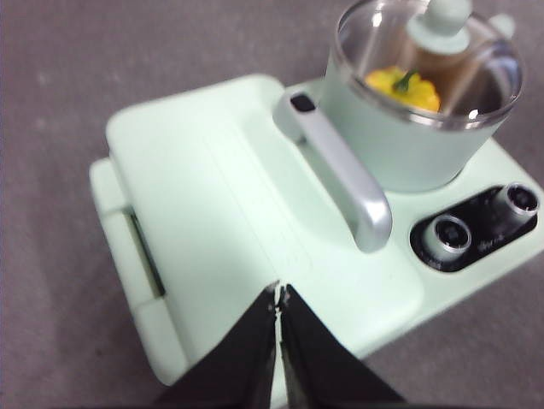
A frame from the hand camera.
How far back from the lens is the point at (x=470, y=148), in inches?
12.2in
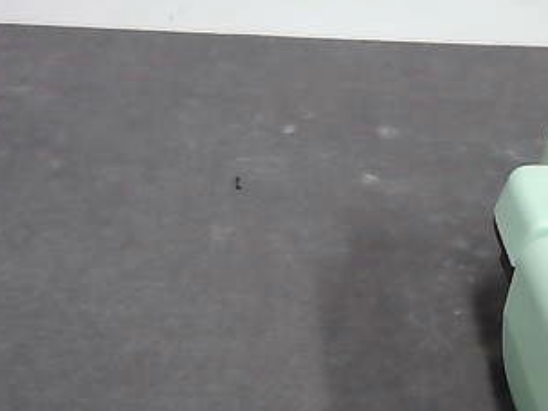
How far back from the lens is the point at (x=274, y=204), in inches?
17.2in
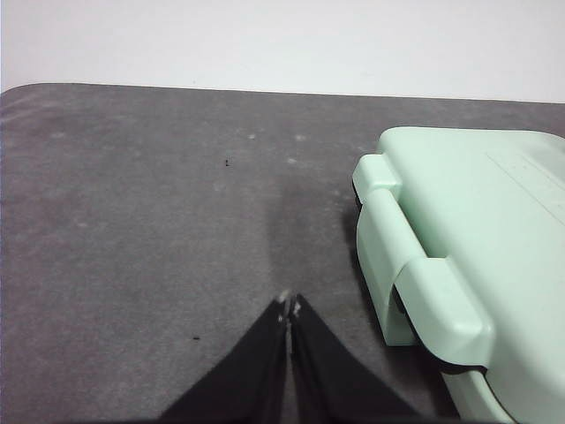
How far back from the lens is the point at (x=28, y=18), in inches?
22.8in
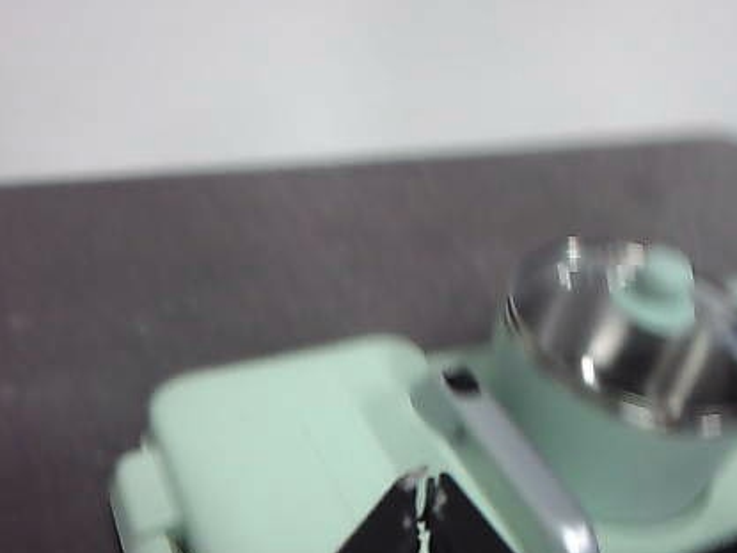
How far back from the lens is the point at (x=389, y=143), in inches?
35.5in
